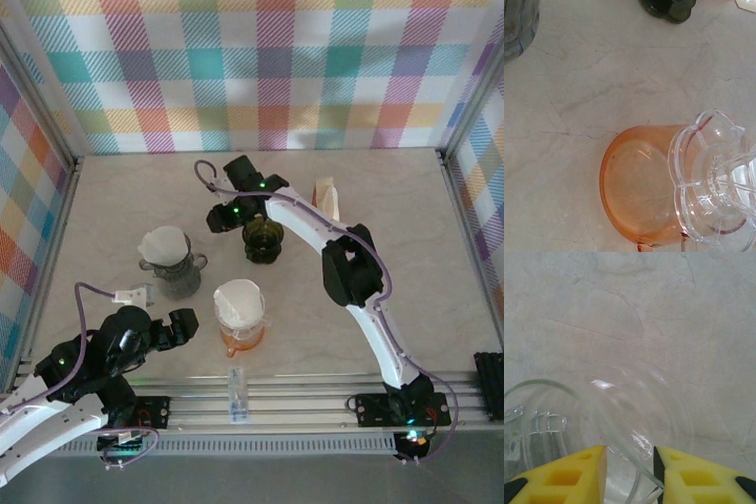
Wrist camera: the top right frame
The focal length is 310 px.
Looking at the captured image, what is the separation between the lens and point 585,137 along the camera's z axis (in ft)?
0.873

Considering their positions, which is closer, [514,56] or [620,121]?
[514,56]

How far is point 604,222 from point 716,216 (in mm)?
100

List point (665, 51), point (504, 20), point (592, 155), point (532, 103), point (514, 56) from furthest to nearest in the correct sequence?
point (665, 51) → point (592, 155) → point (532, 103) → point (514, 56) → point (504, 20)

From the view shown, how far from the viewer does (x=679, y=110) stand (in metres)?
0.345

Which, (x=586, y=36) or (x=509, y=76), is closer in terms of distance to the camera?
(x=509, y=76)

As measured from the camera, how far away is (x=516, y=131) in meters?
0.231

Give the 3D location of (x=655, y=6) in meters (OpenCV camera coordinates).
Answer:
(0.028, -0.131, 0.342)

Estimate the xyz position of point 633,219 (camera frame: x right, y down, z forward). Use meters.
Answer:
(0.002, 0.080, 0.271)

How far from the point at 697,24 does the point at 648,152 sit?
198 mm

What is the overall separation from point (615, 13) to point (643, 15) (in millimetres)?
39

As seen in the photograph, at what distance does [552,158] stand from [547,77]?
69mm

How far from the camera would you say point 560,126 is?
0.254m

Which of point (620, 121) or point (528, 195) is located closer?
point (528, 195)

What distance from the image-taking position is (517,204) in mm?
219

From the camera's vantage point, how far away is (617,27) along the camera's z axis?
1.042 feet

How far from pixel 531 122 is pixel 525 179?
0.146ft

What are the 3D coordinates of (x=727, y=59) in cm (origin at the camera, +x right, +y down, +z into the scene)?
(12.8, -8.9, 42.1)

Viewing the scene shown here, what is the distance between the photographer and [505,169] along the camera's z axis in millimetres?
220

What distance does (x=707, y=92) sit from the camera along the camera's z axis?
0.380m

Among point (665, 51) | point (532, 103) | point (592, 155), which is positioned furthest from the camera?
point (665, 51)

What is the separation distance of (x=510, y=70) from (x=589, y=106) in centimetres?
7.4

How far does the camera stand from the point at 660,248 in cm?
28.8
